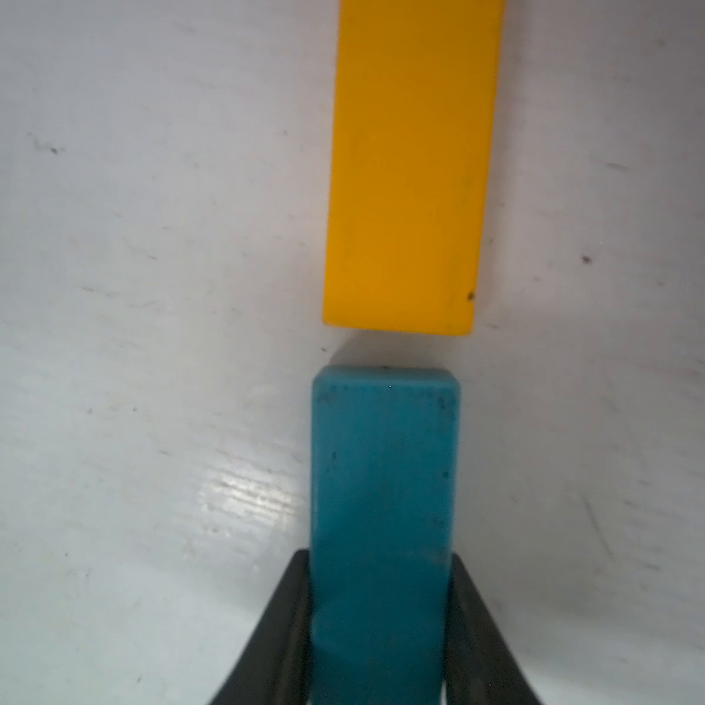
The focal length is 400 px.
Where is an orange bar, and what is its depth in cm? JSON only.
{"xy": [406, 170], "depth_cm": 7.2}
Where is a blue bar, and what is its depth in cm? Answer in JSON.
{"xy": [382, 477], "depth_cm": 7.6}
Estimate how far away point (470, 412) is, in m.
0.09
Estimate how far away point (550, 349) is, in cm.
8.5
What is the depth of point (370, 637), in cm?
7.9
